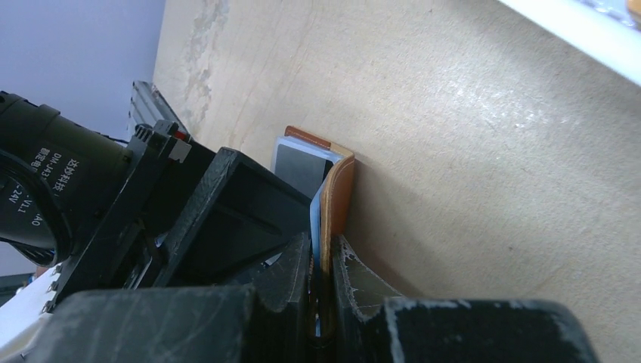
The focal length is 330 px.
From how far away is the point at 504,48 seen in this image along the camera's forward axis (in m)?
0.134

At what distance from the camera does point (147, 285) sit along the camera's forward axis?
126 millimetres

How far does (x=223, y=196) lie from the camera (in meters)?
0.140

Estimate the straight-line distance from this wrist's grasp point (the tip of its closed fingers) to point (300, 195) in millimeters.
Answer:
31

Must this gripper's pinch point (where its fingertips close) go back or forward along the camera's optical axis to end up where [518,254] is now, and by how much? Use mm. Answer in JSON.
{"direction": "back", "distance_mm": 20}

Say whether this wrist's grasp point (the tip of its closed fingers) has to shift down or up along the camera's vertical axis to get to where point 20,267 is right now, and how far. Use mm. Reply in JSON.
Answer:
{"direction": "down", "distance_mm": 152}

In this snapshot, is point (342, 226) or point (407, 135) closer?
point (407, 135)

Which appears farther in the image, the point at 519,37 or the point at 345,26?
the point at 345,26

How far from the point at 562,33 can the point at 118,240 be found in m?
0.172

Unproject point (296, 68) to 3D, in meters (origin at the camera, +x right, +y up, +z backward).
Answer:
(-0.022, 0.086, -0.241)

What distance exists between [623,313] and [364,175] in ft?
0.398

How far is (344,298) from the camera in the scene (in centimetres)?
7.5

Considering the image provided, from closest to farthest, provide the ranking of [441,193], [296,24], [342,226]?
[441,193] → [342,226] → [296,24]

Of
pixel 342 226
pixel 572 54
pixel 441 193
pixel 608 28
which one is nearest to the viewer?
pixel 608 28

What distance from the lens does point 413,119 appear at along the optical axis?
6.52 inches

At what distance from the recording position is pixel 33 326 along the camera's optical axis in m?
0.152

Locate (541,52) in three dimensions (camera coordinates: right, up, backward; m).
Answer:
(0.082, 0.051, -0.124)

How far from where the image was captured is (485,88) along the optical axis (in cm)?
13.9

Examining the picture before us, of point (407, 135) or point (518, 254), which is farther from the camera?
point (407, 135)

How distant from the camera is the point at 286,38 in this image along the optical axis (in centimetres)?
25.2

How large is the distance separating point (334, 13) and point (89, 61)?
1.737 ft

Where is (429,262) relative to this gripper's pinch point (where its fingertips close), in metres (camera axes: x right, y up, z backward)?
(0.051, -0.010, -0.009)

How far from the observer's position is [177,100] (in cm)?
44.3

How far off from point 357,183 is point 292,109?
8.7 cm

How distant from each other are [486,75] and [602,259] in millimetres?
82

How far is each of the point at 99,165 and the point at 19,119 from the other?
3.1 centimetres

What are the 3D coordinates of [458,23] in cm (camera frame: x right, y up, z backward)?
(6.0, 7.4, -14.9)
